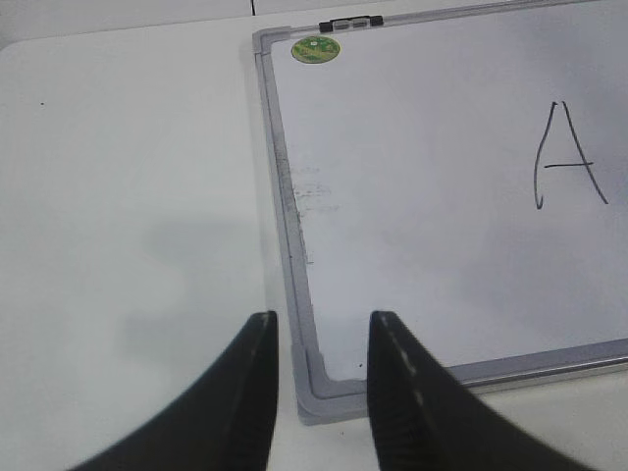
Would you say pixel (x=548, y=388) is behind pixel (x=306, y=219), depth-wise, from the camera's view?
no
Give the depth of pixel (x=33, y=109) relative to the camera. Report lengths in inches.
20.7in
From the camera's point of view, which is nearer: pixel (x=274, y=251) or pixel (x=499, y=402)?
pixel (x=499, y=402)
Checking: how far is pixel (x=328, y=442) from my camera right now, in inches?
11.6in
